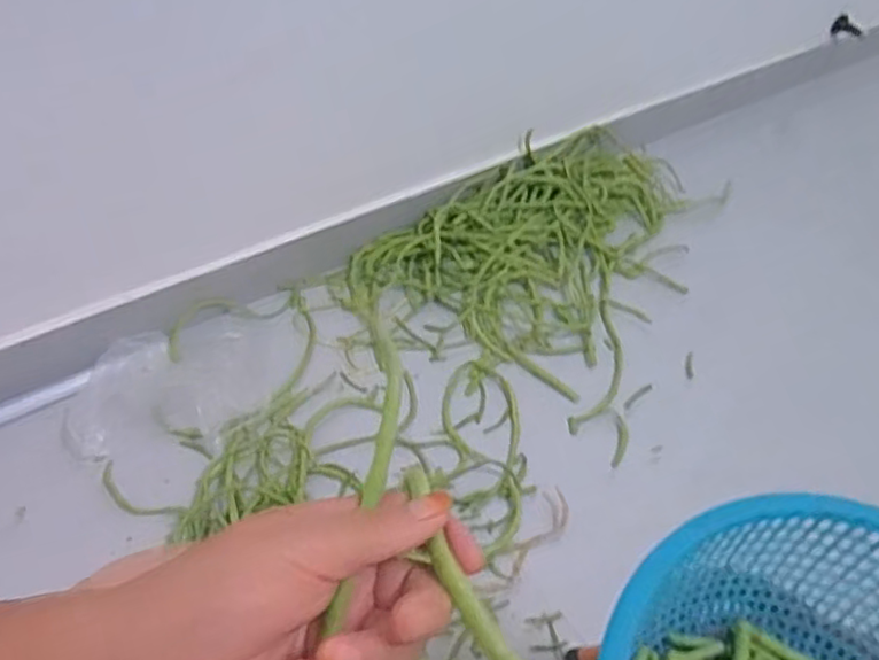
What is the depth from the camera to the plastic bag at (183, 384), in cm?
102.8
